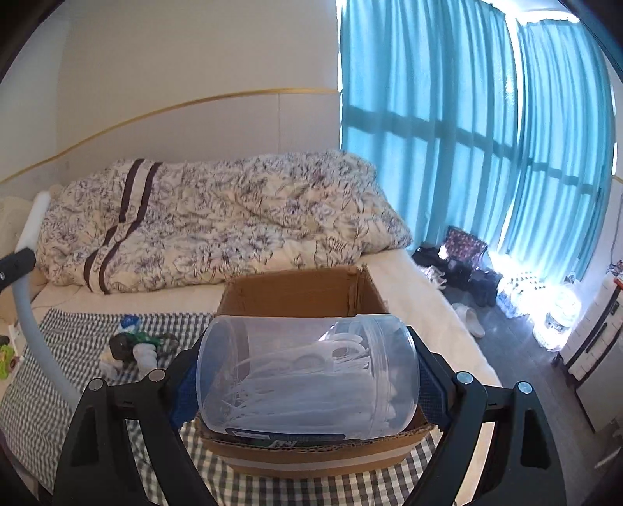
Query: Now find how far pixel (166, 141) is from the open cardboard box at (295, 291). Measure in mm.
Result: about 1257 mm
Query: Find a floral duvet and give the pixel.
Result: (217, 222)
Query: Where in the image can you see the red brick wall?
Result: not in frame
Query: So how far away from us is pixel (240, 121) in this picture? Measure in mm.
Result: about 1081 mm
